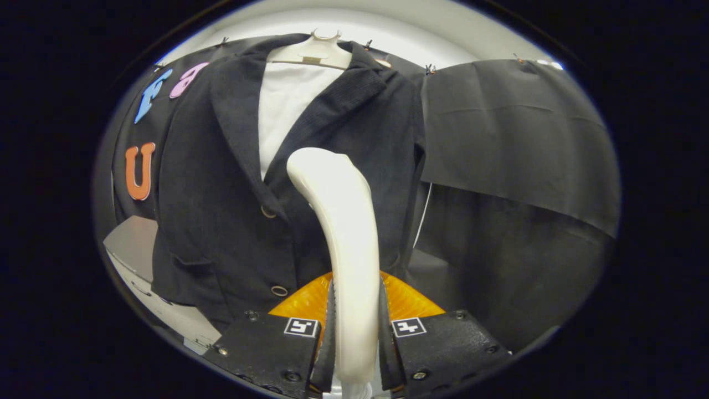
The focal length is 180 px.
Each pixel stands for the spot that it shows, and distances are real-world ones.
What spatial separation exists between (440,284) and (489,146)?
66.6 cm

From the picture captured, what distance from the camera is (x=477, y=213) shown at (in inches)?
21.38

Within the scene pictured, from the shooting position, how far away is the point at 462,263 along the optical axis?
0.58 metres

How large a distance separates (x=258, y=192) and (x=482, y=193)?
641 millimetres

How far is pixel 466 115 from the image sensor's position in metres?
0.53

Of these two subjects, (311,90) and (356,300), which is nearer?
(356,300)

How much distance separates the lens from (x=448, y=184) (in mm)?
602

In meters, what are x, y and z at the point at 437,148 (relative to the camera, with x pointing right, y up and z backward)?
(0.321, 0.250, -0.652)

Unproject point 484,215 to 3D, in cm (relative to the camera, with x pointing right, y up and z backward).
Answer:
(43.4, -5.5, -50.5)

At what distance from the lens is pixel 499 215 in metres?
0.44

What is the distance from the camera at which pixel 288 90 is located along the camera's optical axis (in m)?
0.15

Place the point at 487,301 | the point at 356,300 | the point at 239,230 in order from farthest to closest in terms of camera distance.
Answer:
the point at 487,301, the point at 239,230, the point at 356,300

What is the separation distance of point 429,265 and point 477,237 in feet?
0.94

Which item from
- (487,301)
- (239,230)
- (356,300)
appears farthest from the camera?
(487,301)

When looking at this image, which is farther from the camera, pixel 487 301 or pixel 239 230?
pixel 487 301

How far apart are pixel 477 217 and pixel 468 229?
70 mm

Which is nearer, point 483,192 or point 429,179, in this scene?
point 483,192

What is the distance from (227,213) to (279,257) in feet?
0.24

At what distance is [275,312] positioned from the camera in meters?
0.07

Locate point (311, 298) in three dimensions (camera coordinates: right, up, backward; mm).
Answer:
(-31, -72, -96)

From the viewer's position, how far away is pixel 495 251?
0.44 m

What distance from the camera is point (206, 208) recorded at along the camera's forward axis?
130mm

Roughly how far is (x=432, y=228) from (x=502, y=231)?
35.7 centimetres
